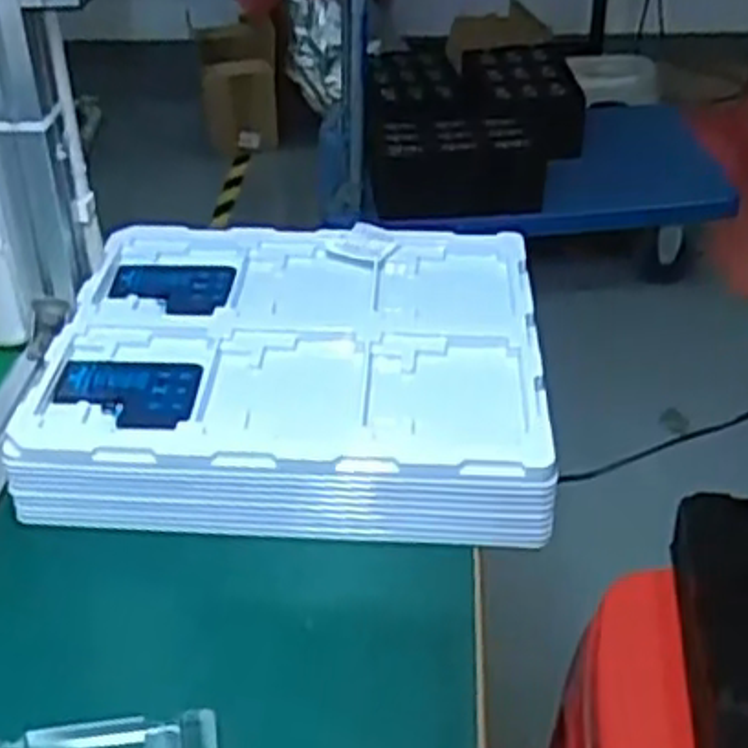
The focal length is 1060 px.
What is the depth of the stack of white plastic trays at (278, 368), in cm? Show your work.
Edge pixels: (5, 427), (554, 452)
Real size ≈ 37.6 cm
Apparent size = √((554 − 5)² + (452 − 427)²) = 550 px
Distance from the camera = focal length × real size ÷ apparent size = 1060 × 37.6 ÷ 550 = 72.5 cm
